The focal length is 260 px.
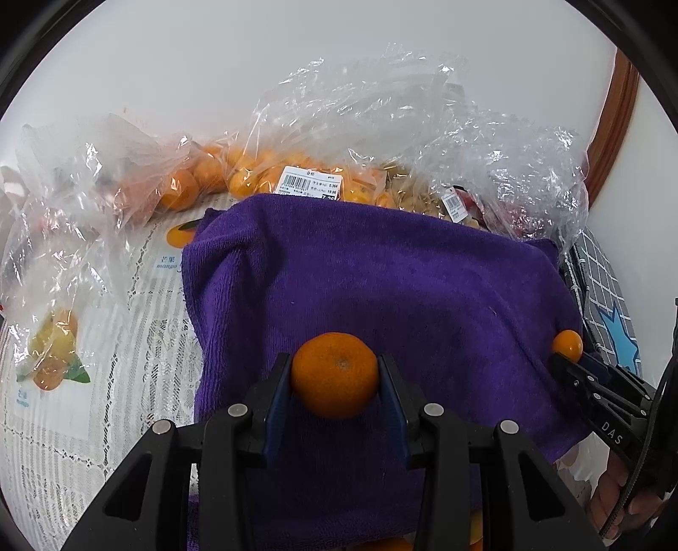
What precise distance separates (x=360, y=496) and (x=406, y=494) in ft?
0.080

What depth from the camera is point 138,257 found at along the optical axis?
0.163 meters

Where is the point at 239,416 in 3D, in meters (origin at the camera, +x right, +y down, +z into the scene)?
(-0.030, 0.039, 0.072)

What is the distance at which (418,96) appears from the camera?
0.234m

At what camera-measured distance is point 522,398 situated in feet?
0.492

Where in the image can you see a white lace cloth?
(84, 424)

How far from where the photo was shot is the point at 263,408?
7.7cm

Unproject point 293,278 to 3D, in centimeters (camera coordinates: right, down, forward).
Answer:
(-2.8, -1.0, 18.0)

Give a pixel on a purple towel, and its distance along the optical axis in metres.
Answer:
(382, 276), 0.199 metres

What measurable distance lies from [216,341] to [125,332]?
3.34 inches

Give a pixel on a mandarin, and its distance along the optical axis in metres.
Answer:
(335,373), 0.100 metres

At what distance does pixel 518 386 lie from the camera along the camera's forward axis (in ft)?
0.513

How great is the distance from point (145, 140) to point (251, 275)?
166 mm

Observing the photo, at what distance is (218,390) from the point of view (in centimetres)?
9.4

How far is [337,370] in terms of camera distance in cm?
10.1

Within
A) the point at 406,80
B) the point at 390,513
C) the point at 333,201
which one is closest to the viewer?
the point at 390,513

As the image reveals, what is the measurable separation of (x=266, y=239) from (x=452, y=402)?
0.533ft

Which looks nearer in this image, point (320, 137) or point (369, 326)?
point (369, 326)

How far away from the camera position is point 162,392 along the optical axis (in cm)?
11.4

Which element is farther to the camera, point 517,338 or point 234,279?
point 517,338
